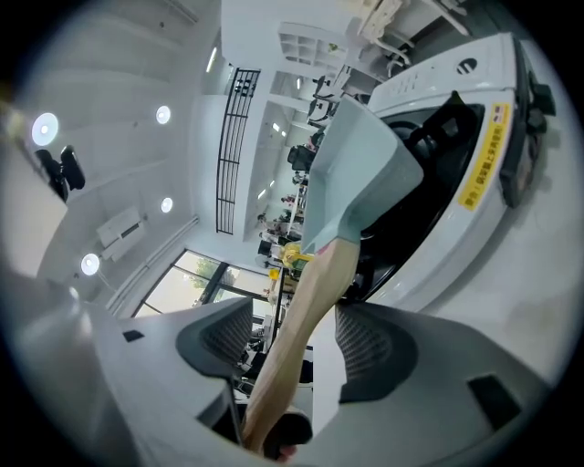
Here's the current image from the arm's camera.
<question>Of the two, the spot at (172, 297) and the spot at (168, 252), which is closest to the camera?</question>
<answer>the spot at (172, 297)</answer>
<question>From where the camera stands, is the spot at (243, 224) or the spot at (200, 266) closer?</question>
<answer>the spot at (200, 266)</answer>
<question>Estimate the distance that separates the spot at (235, 246) and the spot at (172, 297).</question>
<answer>about 2.95 meters</answer>
<question>What's the camera depth reading for the spot at (165, 198)?</question>
<answer>about 3.55 meters</answer>
<question>Camera-to-spot at (235, 246) range?</question>
<answer>about 5.35 meters</answer>
<question>Tell me how far it is between the spot at (200, 266) and the spot at (192, 157).</question>
<answer>about 3.98 meters</answer>
<question>I'd like to know the distance between the spot at (165, 198) and the spot at (243, 224).</question>
<answer>about 3.00 meters</answer>
<question>What depth does the camera see the spot at (192, 157) at?</question>
<answer>about 3.95 meters</answer>
